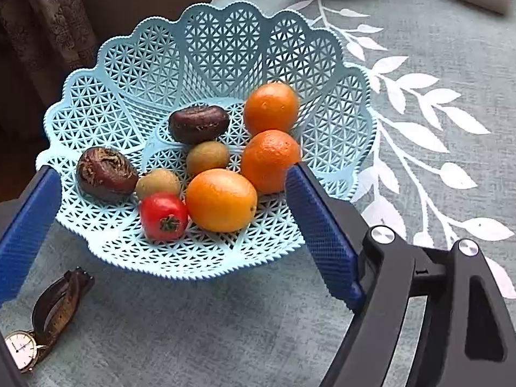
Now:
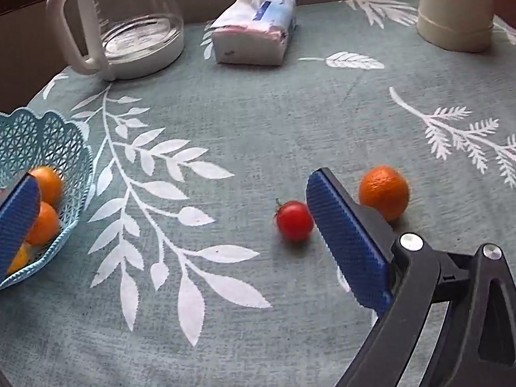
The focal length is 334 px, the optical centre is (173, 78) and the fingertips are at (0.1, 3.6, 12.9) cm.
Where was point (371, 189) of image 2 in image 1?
out of view
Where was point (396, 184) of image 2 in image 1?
out of view
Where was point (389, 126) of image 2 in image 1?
out of view
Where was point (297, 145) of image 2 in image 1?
out of view
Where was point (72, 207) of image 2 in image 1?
[314, 141]
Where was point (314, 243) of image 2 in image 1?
out of view
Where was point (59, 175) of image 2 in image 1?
[294, 96]
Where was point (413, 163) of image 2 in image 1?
out of view
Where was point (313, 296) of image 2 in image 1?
out of view
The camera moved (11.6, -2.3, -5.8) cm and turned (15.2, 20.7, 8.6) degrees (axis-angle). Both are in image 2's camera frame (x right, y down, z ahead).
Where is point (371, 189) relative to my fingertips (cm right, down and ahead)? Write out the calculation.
Match in image 1: out of view, so can't triangulate
Depth ≈ 18.5 cm
Right of the camera ≈ 13.2 cm
Down from the camera ≈ 7.4 cm
From the fingertips = (right, down, depth) - fingertips = (13.2, 7.4, 18.5) - (0.1, 3.6, 12.9) = (13.1, 3.8, 5.6) cm
Between the fingers? no
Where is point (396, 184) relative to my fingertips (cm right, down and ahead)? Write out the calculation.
Match in image 1: out of view, so can't triangulate
Depth ≈ 17.7 cm
Right of the camera ≈ 14.8 cm
Down from the camera ≈ 7.1 cm
From the fingertips = (right, down, depth) - fingertips = (14.8, 7.1, 17.7) - (0.1, 3.6, 12.9) = (14.7, 3.5, 4.8) cm
Between the fingers? no
